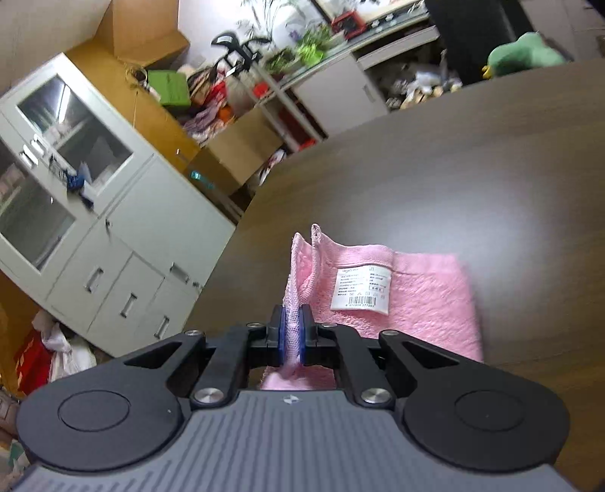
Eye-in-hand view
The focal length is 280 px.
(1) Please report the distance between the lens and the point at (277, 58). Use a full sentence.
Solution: The distance from the camera to the point at (277, 58) is 151.6 cm.
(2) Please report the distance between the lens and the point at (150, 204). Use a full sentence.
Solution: The distance from the camera to the point at (150, 204) is 111.0 cm.
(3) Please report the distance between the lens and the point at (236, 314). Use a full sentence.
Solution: The distance from the camera to the point at (236, 314) is 39.1 cm.
